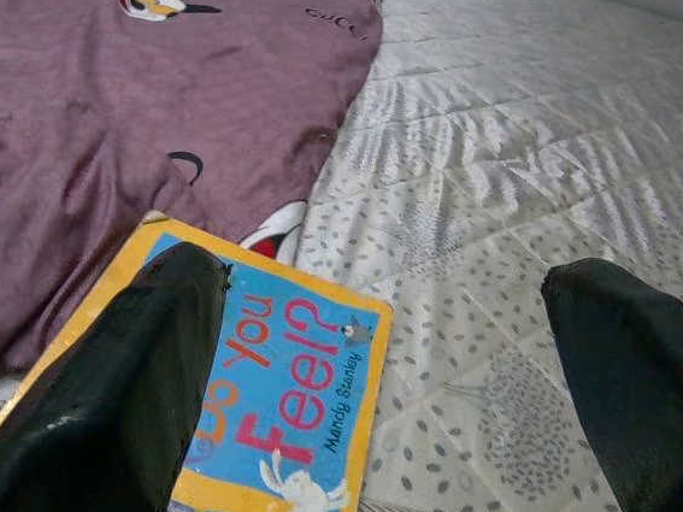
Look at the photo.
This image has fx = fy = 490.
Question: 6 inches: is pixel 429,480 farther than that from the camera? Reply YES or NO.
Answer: YES

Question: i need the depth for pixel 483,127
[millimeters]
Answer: 621 millimeters.

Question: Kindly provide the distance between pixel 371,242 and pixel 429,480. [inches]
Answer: I get 7.8 inches.

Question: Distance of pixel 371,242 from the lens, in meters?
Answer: Somewhere near 0.429 meters.

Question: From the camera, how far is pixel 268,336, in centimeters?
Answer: I'd estimate 32.0 centimeters.

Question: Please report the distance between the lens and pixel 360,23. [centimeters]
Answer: It's 71.6 centimeters away.

